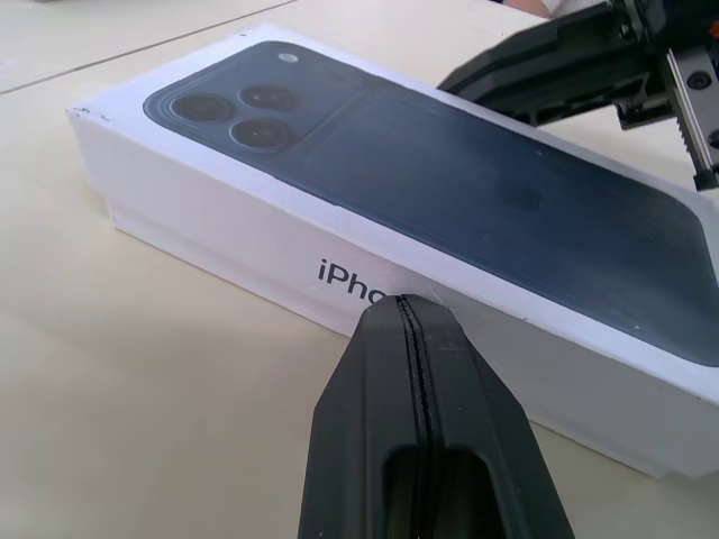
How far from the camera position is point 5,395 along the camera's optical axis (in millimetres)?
100

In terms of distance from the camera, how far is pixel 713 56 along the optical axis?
12.5cm

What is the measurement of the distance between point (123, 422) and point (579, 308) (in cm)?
10.6

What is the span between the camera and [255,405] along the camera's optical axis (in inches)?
4.26

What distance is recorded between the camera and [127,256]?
0.134 m

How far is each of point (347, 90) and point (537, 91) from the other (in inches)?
2.61

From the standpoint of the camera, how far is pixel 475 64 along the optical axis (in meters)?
0.161

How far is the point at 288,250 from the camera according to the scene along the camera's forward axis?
0.354 feet

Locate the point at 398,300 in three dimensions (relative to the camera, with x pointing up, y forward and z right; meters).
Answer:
(-0.006, 0.094, 0.008)

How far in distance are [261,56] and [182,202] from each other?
0.233 feet

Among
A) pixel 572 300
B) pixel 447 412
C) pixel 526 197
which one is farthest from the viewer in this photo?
pixel 526 197

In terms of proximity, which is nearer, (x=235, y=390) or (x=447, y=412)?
(x=447, y=412)

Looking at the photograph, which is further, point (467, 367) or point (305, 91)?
point (305, 91)

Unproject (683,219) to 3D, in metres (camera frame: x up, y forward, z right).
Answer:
(0.017, 0.138, 0.103)

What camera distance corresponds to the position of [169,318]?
121 millimetres

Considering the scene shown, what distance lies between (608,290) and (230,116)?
0.351 ft

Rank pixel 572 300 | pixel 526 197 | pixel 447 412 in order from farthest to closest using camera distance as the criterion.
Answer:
pixel 526 197 → pixel 572 300 → pixel 447 412

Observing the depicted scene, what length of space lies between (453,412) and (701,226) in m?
0.127

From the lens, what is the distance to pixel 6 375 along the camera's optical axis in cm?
10.3

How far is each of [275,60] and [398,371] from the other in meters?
0.129

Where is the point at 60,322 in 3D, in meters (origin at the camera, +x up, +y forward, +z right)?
(-0.013, 0.115, -0.078)

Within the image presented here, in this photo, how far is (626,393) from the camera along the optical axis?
0.307 feet

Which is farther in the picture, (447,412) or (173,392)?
(173,392)
